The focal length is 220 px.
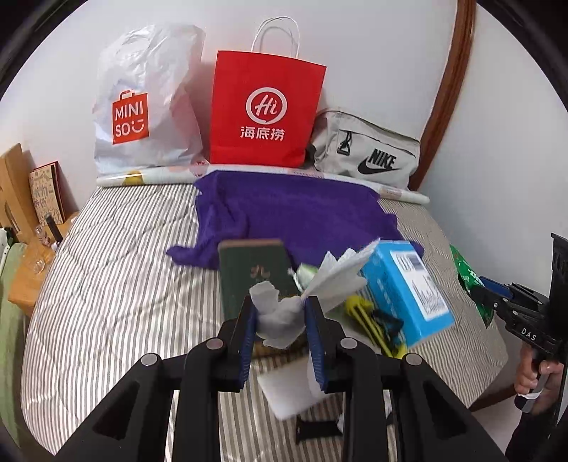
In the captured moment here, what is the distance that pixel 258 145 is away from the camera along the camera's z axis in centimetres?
45.3

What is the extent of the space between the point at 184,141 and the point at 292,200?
25.6 centimetres

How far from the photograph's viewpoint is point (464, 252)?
532 mm

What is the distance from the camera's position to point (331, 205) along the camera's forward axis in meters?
0.442

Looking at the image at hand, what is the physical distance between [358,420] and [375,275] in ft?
0.926

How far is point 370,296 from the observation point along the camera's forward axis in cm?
30.5

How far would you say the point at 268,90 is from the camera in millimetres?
361

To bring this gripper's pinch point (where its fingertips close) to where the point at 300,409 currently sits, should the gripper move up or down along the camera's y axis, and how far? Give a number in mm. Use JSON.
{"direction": "down", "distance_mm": 117}

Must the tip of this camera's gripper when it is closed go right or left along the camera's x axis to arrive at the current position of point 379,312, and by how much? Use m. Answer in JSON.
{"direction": "right", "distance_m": 0.129}

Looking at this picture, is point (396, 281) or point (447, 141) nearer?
point (396, 281)

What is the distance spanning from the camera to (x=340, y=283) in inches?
5.57

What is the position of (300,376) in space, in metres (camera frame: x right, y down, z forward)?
(0.020, 0.125, 0.183)

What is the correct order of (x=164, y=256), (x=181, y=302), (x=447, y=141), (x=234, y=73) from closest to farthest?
(x=181, y=302)
(x=164, y=256)
(x=234, y=73)
(x=447, y=141)

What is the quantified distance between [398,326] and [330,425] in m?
0.147

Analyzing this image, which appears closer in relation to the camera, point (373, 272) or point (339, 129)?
point (373, 272)

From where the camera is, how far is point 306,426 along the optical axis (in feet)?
0.552

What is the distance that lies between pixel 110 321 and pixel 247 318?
22.5 cm

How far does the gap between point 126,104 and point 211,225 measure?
11.89 inches

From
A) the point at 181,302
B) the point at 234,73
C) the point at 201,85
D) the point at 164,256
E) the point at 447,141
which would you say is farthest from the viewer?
the point at 447,141

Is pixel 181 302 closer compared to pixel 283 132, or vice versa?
pixel 181 302

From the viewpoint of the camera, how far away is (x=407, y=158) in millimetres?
511

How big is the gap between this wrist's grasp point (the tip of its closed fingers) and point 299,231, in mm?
240

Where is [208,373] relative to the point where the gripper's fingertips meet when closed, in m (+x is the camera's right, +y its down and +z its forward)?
(-0.023, 0.006, -0.072)

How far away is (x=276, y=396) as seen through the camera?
167 millimetres

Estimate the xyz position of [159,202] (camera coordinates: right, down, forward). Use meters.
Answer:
(-0.225, -0.083, 0.356)

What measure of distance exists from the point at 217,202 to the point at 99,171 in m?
0.322

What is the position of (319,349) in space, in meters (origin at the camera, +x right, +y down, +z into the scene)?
(0.015, 0.038, 0.074)
